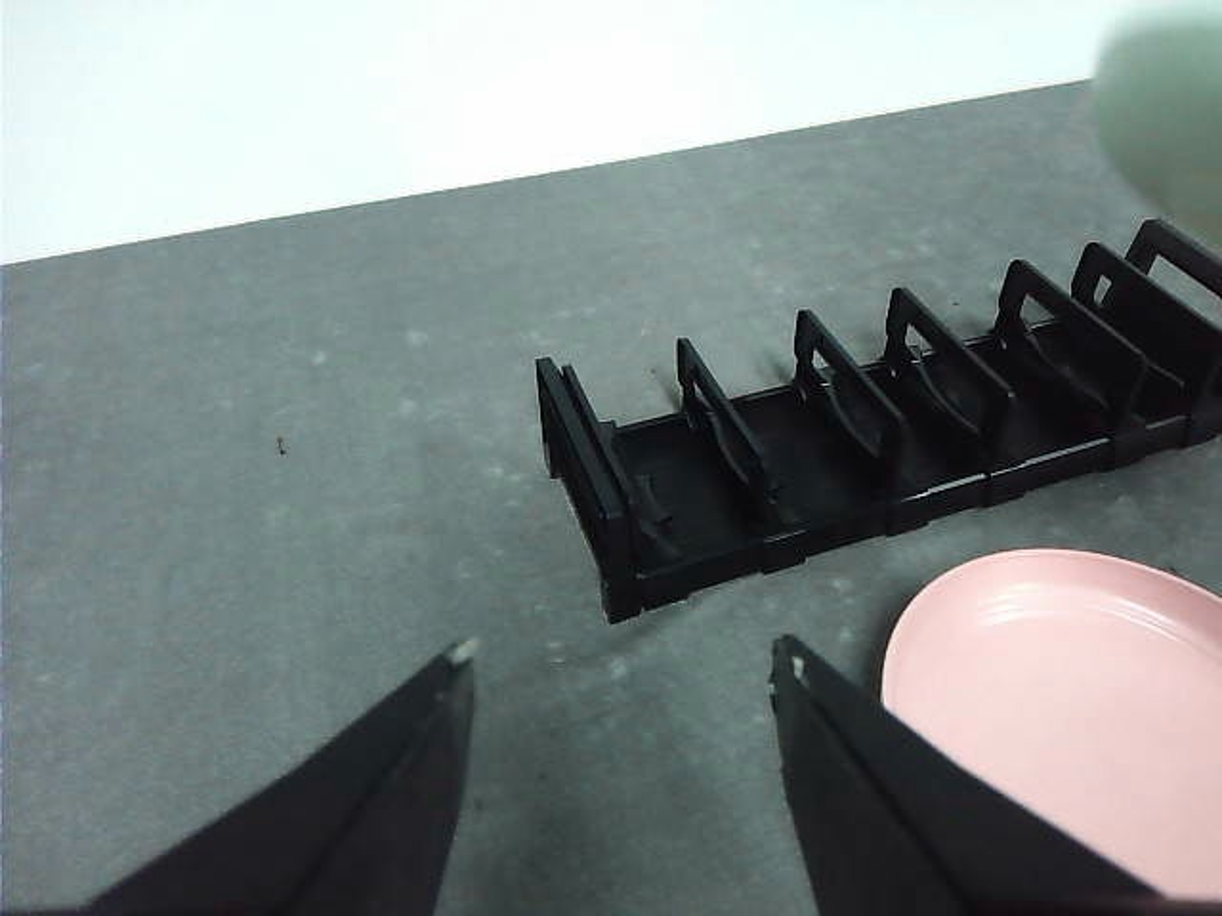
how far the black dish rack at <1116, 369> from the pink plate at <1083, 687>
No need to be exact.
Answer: 177 millimetres
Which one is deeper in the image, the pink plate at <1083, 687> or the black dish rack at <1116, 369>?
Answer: the black dish rack
